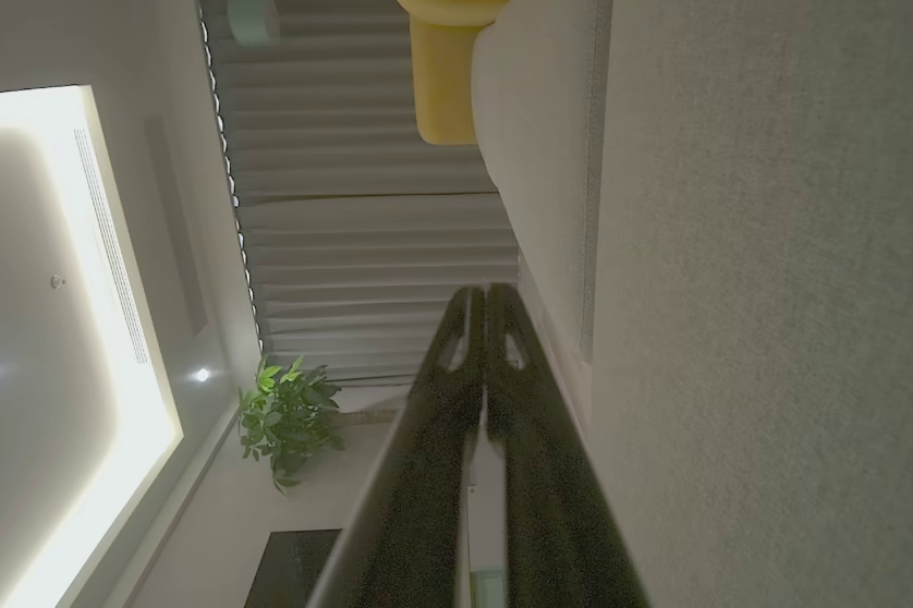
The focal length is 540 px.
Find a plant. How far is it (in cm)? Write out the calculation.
Position in the image: (285, 418)
Endpoints: (288, 367), (292, 486)
Apparent size = sqrt((292 - 288)^2 + (486 - 367)^2) = 119 px
Real size: about 76.2 cm
Distance = focal length * real size / apparent size = 540 * 76.2 / 119 = 345.8 cm
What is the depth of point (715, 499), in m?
0.235
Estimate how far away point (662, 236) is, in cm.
28.1
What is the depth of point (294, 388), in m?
3.590
